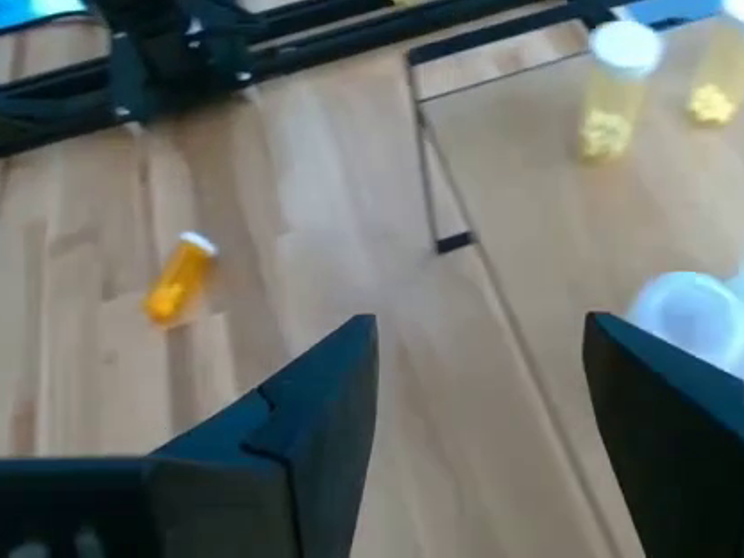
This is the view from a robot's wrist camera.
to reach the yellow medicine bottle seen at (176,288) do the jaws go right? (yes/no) no
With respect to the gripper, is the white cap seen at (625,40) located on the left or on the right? Looks like right.
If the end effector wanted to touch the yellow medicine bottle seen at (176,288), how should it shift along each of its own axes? The gripper should go 7.7 inches to the left, 4.8 inches down and 10.8 inches forward.
